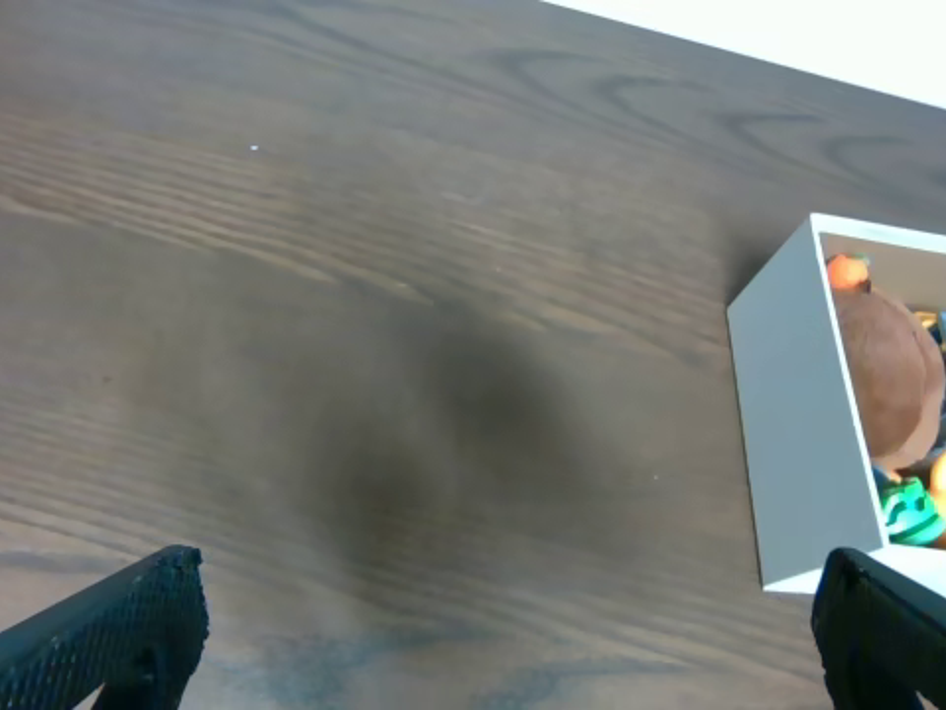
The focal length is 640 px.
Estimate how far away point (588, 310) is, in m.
0.42
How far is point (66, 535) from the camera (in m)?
0.30
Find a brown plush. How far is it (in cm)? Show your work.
Position in the image: (887, 344)
Edges: (878, 292), (917, 460)
Size in pixels = √((917 - 878)² + (460 - 292)²) = 172 px
Real size ≈ 9.1 cm
Depth = focal length × real size / size in pixels = 640 × 9.1 / 172 = 33.9 cm
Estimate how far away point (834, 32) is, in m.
0.56
